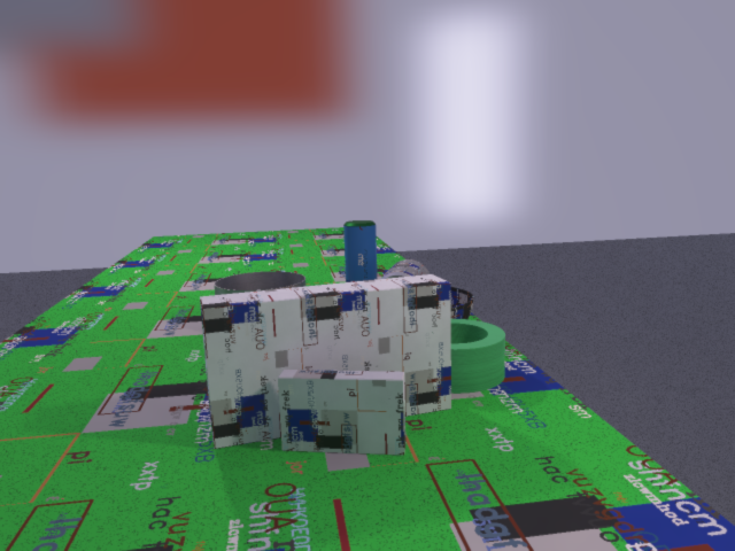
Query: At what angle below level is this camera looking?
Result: 12°.
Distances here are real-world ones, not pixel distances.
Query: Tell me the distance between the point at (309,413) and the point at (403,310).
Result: 13 cm.
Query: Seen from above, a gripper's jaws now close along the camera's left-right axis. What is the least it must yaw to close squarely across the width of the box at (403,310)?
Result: 73°.
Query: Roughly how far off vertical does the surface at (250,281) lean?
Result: 0°.
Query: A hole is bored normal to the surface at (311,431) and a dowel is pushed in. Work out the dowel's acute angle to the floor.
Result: 0°.
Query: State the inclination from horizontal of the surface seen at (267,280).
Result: 90°.
